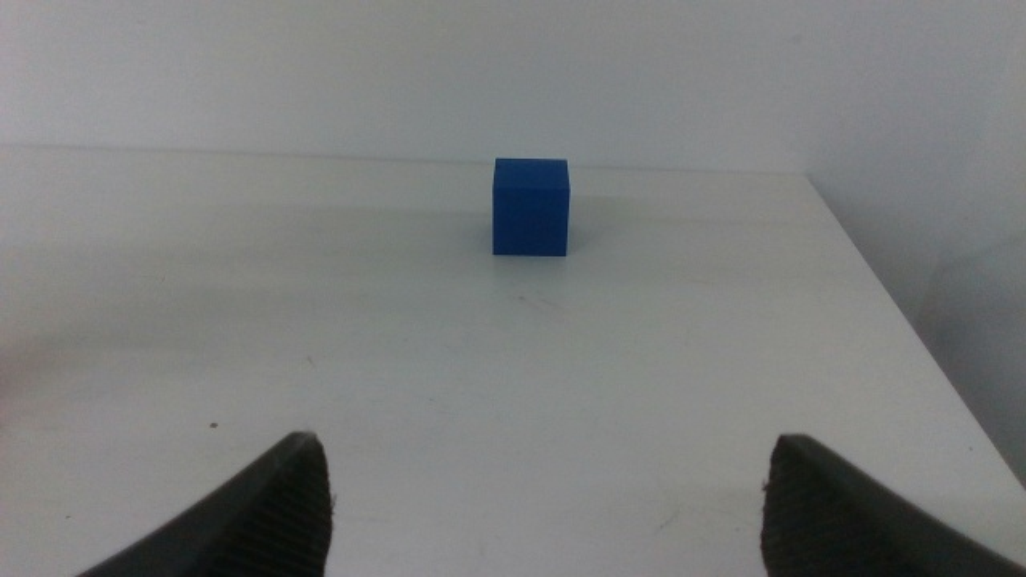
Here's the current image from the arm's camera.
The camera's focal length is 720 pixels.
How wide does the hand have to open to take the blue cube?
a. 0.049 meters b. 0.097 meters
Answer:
a
